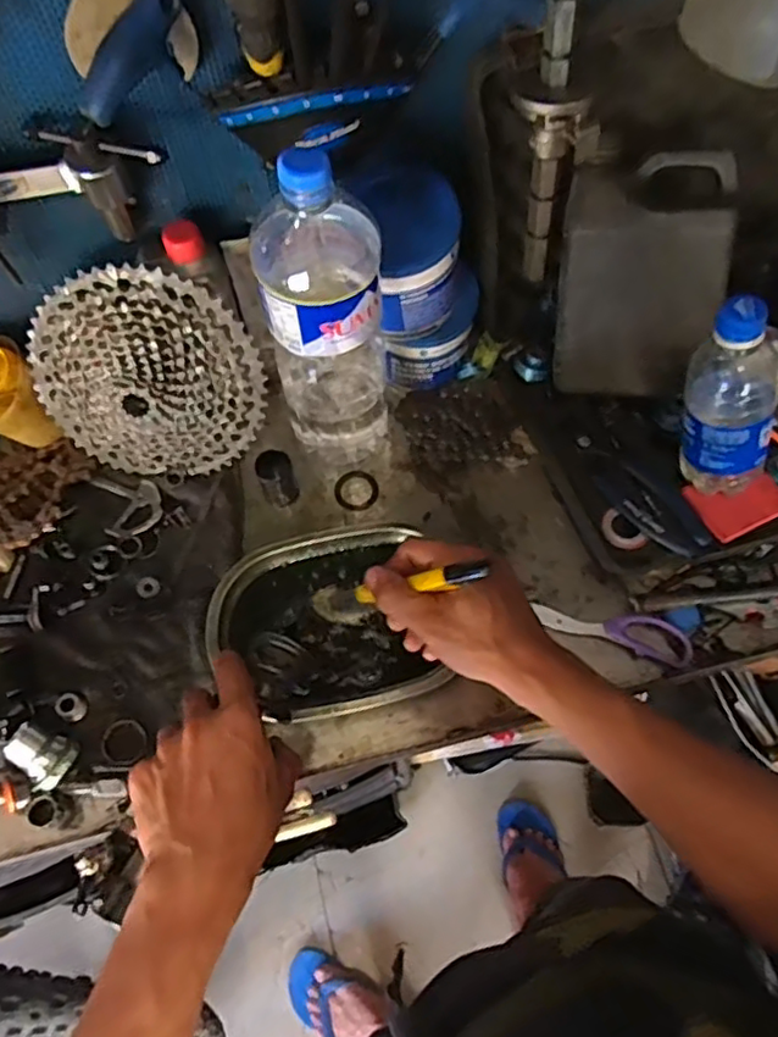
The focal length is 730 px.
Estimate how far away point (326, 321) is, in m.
0.530
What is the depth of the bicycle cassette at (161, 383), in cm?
61.4
